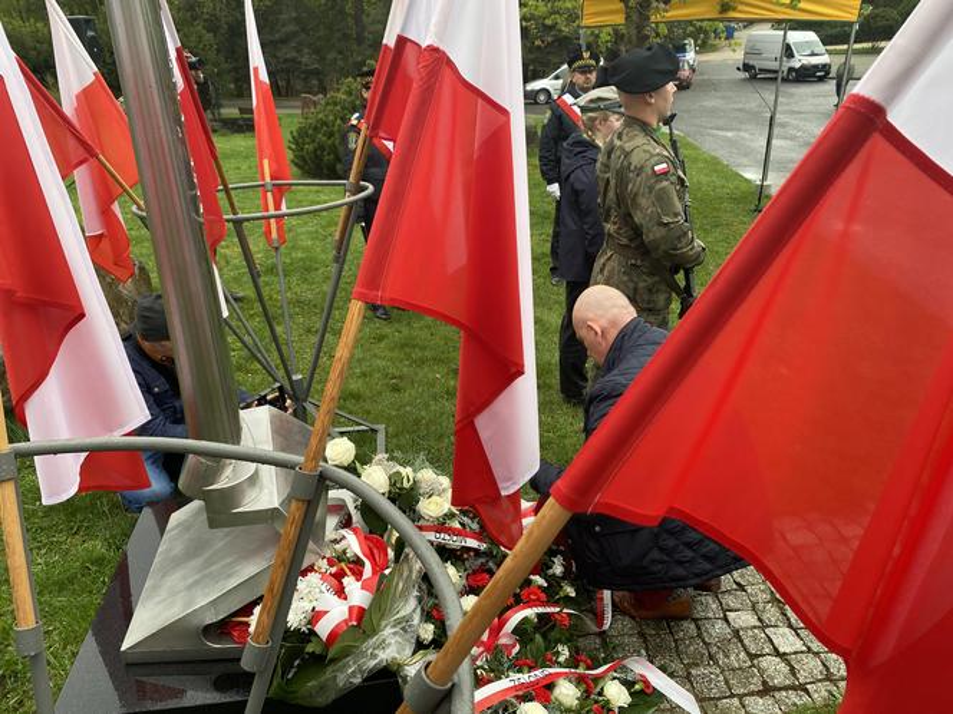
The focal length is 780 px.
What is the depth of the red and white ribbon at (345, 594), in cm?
243.6
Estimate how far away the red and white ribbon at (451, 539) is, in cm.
286.7
